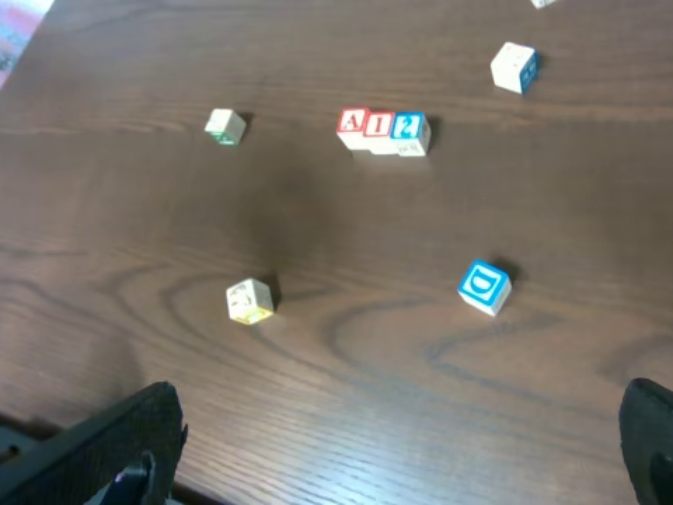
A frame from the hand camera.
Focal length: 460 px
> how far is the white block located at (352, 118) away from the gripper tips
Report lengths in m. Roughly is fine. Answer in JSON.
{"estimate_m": 0.40}
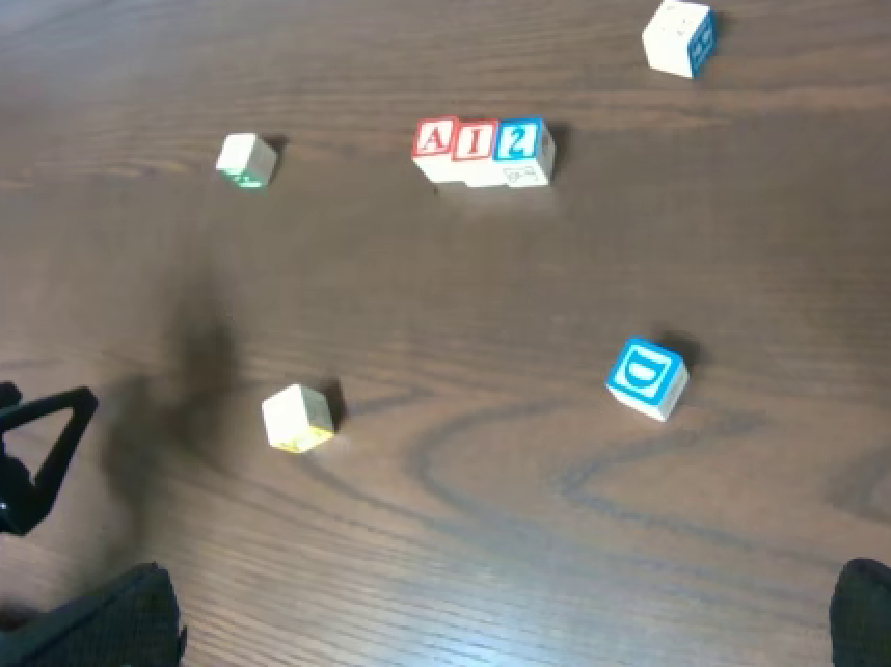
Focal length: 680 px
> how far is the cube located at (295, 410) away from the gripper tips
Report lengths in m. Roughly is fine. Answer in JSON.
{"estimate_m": 0.35}
